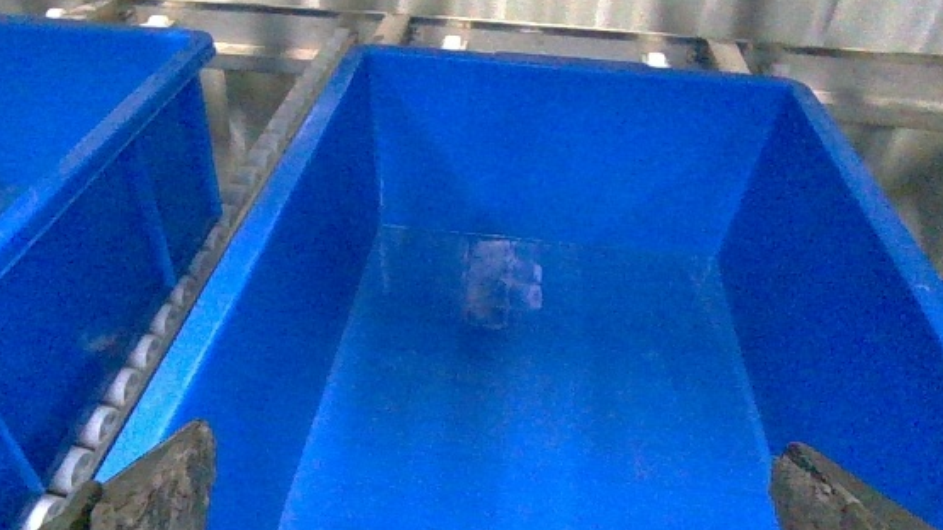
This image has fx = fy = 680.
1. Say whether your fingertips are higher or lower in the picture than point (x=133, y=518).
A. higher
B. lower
A. higher
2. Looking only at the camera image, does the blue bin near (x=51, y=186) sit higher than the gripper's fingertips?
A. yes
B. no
A. yes
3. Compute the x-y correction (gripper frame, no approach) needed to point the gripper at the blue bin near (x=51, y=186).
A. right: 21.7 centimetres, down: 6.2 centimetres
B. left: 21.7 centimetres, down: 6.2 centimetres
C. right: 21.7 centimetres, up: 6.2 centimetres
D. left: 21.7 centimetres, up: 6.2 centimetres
B. left: 21.7 centimetres, down: 6.2 centimetres
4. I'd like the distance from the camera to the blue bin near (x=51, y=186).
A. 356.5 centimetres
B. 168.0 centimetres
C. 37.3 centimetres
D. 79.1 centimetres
C. 37.3 centimetres
